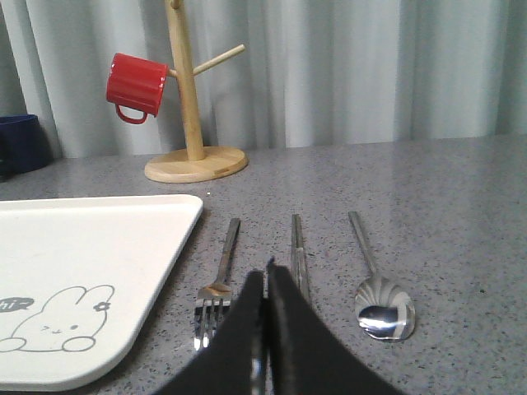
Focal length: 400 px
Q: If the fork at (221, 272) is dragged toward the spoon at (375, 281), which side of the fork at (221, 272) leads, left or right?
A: Right
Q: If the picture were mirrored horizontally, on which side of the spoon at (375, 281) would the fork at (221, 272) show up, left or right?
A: Right
